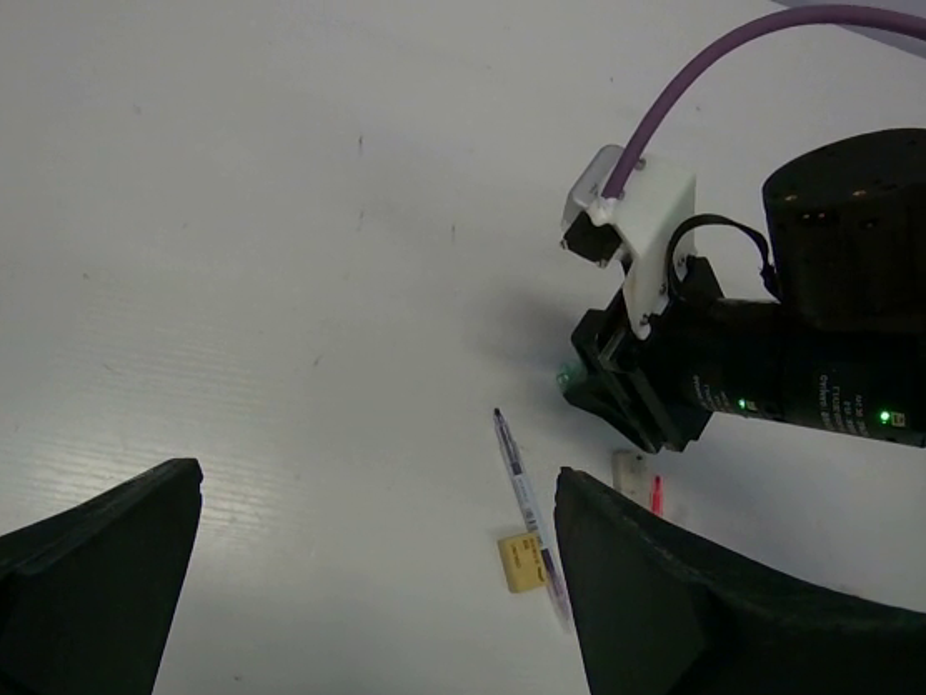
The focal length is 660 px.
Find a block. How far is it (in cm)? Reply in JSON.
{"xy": [520, 562], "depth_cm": 39.1}
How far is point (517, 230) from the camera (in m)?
0.46
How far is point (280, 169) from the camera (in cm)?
41.7
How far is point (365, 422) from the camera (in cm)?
39.5
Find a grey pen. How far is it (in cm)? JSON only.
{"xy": [528, 517], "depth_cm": 40.8}
